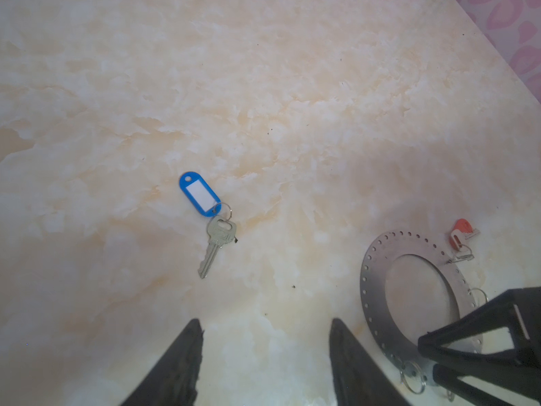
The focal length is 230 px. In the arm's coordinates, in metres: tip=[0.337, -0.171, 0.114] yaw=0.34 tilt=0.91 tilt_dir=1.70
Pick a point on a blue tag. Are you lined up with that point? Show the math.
Blue tag: pixel (201, 194)
Where the gripper would land if lowered straight down: (228, 321)
Gap right in the picture ≈ -0.031 m
Gap up in the picture ≈ 0.101 m
Picture right, in the arm's axes = (cos(yaw), sin(yaw)) = (cos(0.34), sin(0.34)) = (0.943, 0.333)
Picture up, in the arm's axes = (-sin(yaw), cos(yaw)) = (-0.333, 0.943)
Move = gap right × picture right + gap up × picture up = -0.031 × (0.943, 0.333) + 0.101 × (-0.333, 0.943) = (-0.063, 0.085) m
Goal = tip + move = (0.337, -0.171) + (-0.063, 0.085) = (0.274, -0.086) m
Distance to move = √((-0.063)² + 0.085²) = 0.106 m
Lined up (within 0.02 m)? 0.106 ≥ 0.02, so no
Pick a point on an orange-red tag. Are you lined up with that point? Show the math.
Orange-red tag: pixel (461, 231)
Where the gripper would land if lowered straight down: (228, 321)
Gap right in the picture ≈ 0.288 m
Gap up in the picture ≈ 0.089 m
Picture right, in the arm's axes = (cos(yaw), sin(yaw)) = (cos(0.34), sin(0.34)) = (0.943, 0.333)
Picture up, in the arm's axes = (-sin(yaw), cos(yaw)) = (-0.333, 0.943)
Move = gap right × picture right + gap up × picture up = 0.288 × (0.943, 0.333) + 0.089 × (-0.333, 0.943) = (0.242, 0.180) m
Goal = tip + move = (0.337, -0.171) + (0.242, 0.180) = (0.579, 0.009) m
Distance to move = √(0.242² + 0.180²) = 0.302 m
Lined up (within 0.02 m)? 0.302 ≥ 0.02, so no
